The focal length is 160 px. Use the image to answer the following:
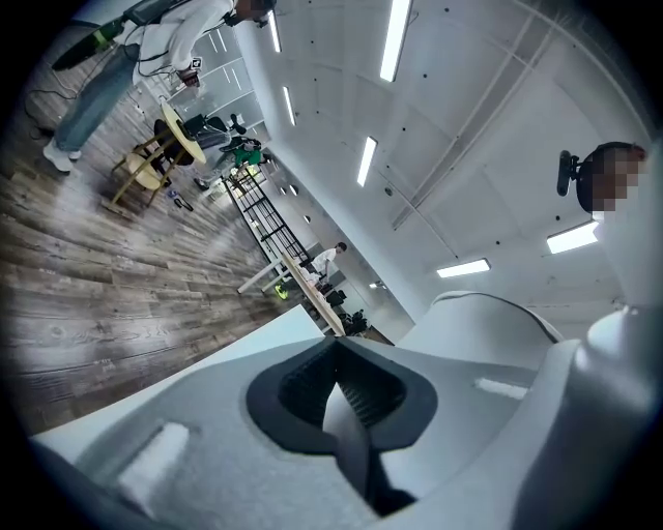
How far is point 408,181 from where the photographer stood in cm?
276.7

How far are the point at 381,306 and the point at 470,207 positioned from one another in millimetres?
4367

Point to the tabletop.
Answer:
(280, 327)

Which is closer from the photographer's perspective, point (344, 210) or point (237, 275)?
point (237, 275)

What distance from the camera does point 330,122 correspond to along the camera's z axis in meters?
3.40

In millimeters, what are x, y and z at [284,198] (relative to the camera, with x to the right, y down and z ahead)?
(-1771, -2354, 5347)

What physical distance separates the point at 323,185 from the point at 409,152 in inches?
106.25

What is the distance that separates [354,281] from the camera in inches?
220.44

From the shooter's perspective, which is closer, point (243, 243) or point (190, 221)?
point (190, 221)

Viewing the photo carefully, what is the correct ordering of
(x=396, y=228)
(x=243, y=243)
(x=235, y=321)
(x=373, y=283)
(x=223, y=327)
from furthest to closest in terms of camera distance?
(x=373, y=283)
(x=396, y=228)
(x=243, y=243)
(x=235, y=321)
(x=223, y=327)

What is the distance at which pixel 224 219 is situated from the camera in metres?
2.58

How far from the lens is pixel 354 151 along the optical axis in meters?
3.55

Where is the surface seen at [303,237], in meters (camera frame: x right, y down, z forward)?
(-1.069, -0.898, 5.493)

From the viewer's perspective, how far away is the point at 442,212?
2.44 m

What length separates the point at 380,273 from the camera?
12.822 ft

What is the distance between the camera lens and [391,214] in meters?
3.91

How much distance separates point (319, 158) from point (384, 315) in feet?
19.11

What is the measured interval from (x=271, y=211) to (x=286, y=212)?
0.78 metres
